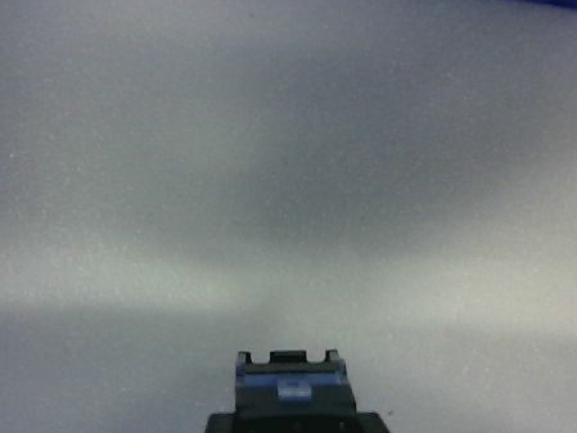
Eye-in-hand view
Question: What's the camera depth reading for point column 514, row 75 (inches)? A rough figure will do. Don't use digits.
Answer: Seven inches.

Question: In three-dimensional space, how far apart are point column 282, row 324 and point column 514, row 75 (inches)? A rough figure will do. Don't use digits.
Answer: Four inches.

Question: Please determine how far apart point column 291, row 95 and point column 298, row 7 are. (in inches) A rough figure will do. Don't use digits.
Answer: One inch.

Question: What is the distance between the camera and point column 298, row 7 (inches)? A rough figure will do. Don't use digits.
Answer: Seven inches.

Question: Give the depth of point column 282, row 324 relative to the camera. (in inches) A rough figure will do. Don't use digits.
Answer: Seven inches.

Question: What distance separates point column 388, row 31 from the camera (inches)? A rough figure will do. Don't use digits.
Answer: Seven inches.

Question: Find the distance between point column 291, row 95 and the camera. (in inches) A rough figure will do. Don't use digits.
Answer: Seven inches.

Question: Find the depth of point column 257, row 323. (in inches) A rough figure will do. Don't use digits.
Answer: Seven inches.

